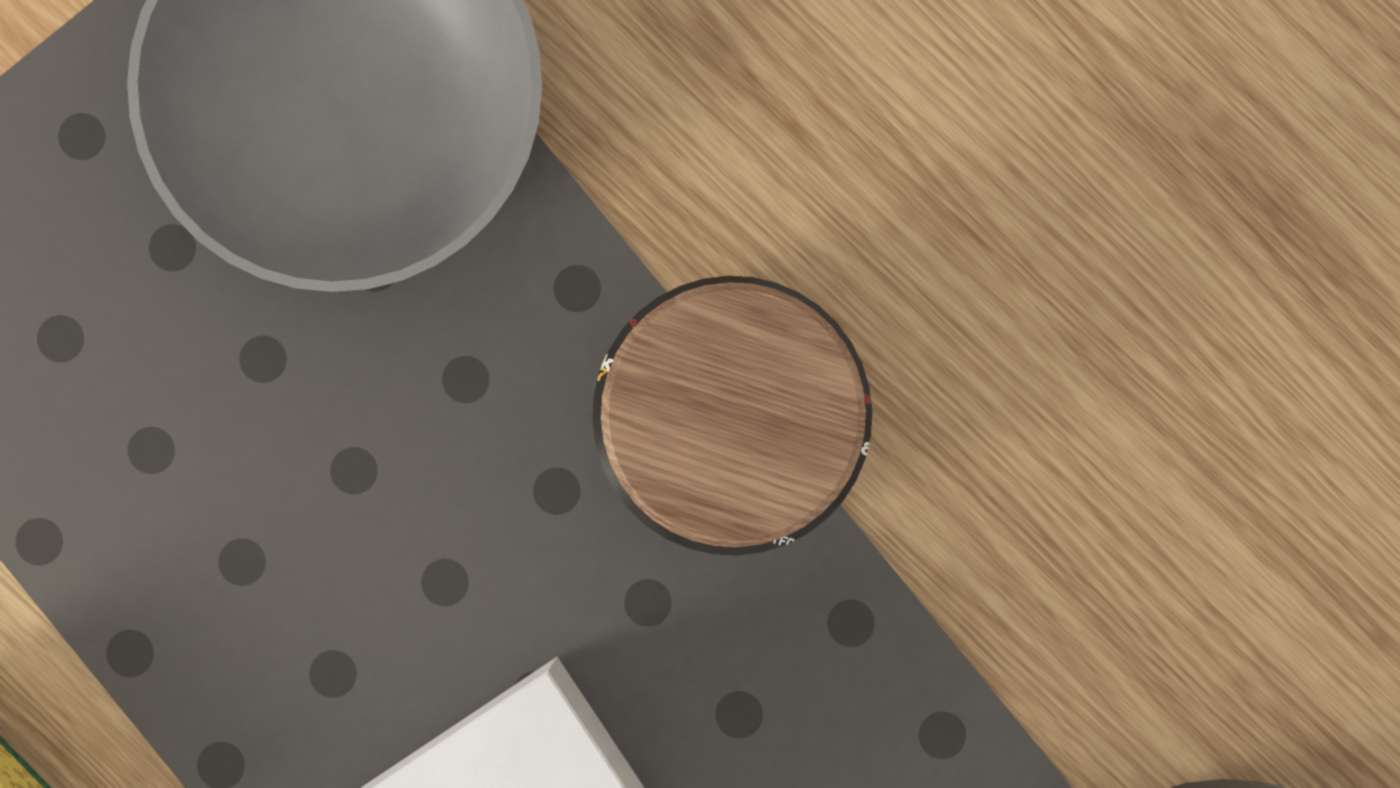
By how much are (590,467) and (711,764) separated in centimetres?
9.7

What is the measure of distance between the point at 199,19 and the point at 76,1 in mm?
833

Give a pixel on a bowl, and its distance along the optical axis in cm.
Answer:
[334, 128], 79.5 cm

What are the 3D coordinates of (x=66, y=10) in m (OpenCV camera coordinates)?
(-0.378, -0.229, 1.576)

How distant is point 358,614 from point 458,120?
15.2 cm

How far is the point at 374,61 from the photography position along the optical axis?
796mm

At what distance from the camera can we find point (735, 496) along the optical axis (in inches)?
26.28

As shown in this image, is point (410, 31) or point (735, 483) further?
point (410, 31)

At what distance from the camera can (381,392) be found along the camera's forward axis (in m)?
0.798

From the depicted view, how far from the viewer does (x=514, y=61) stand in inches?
30.62

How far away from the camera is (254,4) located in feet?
2.597

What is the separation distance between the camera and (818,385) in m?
0.668

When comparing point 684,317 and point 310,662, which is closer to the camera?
point 684,317

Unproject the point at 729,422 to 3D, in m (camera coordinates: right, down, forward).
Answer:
(0.007, 0.007, 0.668)

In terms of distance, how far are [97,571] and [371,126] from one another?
0.517 ft

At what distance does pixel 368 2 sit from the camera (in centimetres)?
79.6

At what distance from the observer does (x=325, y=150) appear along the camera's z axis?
795 mm
